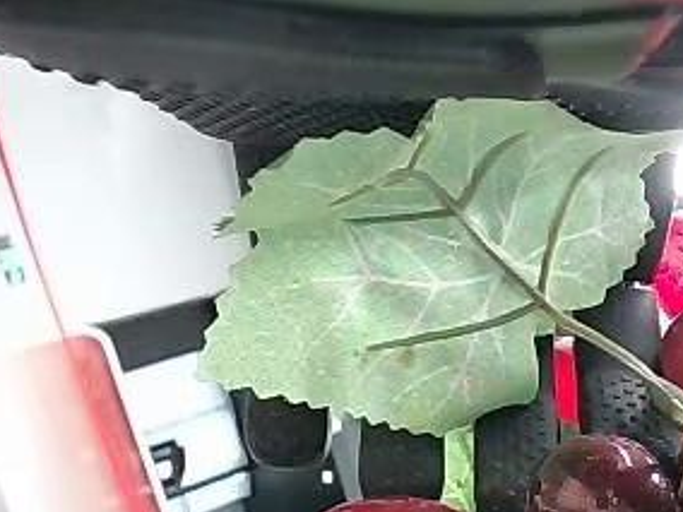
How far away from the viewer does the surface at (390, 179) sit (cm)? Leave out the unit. 11.1
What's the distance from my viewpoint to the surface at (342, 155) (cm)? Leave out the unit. 11.2
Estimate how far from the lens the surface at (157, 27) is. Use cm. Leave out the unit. 6.0
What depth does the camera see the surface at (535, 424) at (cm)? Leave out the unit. 10.9
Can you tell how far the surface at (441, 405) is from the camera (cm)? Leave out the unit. 11.3
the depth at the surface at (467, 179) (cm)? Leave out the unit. 11.1
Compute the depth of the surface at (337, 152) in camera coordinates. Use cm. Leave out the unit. 11.3
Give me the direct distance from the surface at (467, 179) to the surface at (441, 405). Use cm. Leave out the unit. 3.5
